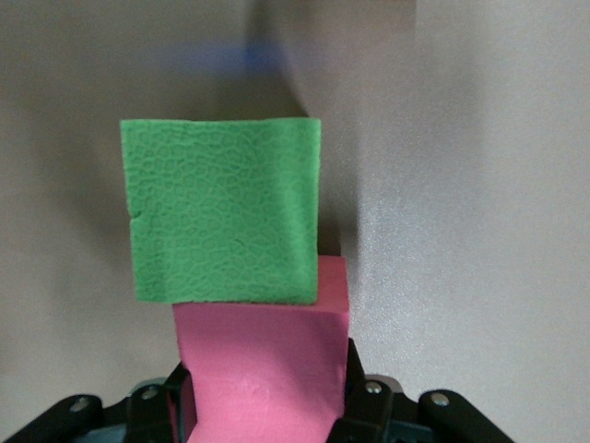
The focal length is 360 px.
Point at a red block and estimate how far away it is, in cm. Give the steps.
Location: (263, 359)
Opposite edges: (181, 361), (347, 347)
Size in pixels = √((347 − 181)² + (361 − 347)²) = 167 px
Actual size ≈ 5.6 cm
Depth = focal length × actual size / size in pixels = 360 × 5.6 / 167 = 12.1 cm
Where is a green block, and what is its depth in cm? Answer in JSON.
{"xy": [221, 221], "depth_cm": 11.3}
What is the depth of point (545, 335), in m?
0.18
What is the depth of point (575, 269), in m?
0.17
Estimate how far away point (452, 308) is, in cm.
18.0
